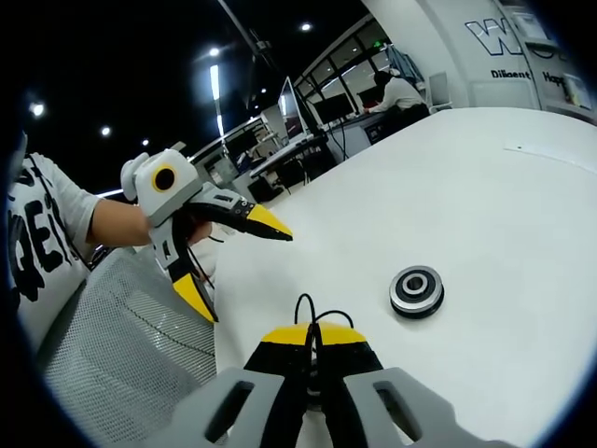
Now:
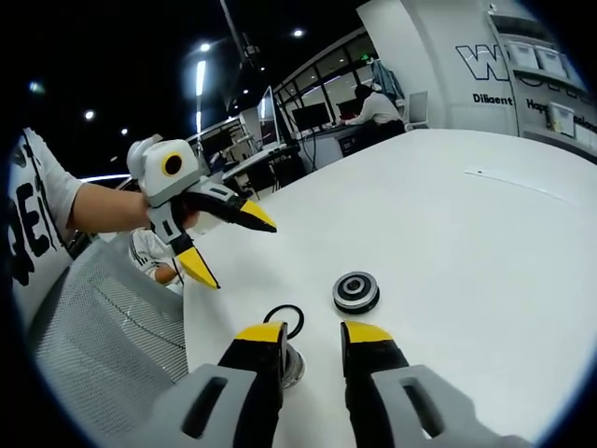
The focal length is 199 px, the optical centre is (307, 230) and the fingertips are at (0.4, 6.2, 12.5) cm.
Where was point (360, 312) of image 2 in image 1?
[422, 316]
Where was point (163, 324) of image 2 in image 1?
[192, 333]
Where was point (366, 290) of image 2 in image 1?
[430, 289]
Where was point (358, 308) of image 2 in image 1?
[421, 312]
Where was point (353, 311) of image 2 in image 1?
[414, 316]
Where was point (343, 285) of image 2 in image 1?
[402, 283]
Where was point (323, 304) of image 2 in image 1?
[377, 307]
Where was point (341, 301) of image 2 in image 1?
[400, 304]
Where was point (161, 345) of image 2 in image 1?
[192, 356]
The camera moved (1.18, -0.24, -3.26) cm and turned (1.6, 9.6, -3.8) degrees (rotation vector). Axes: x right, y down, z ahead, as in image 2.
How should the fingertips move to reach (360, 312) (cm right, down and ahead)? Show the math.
In image 1: (422, 316)
Lens distortion: too large to triangulate
Depth ≈ 15.8 cm
Right of the camera ≈ 4.6 cm
Down from the camera ≈ 7.1 cm
Offset = (right, down, depth) − fingertips = (4.6, 7.1, 15.8) − (0.4, 6.2, 12.5) = (4.2, 0.9, 3.3) cm
Would the fingertips close on that exact spot? no
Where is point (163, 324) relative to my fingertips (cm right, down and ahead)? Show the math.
In image 1: (192, 333)
Lens distortion: too large to triangulate
Depth ≈ 20.4 cm
Right of the camera ≈ -20.5 cm
Down from the camera ≈ 13.4 cm
Offset = (right, down, depth) − fingertips = (-20.5, 13.4, 20.4) − (0.4, 6.2, 12.5) = (-20.9, 7.2, 7.9) cm
Would the fingertips close on that exact spot? no
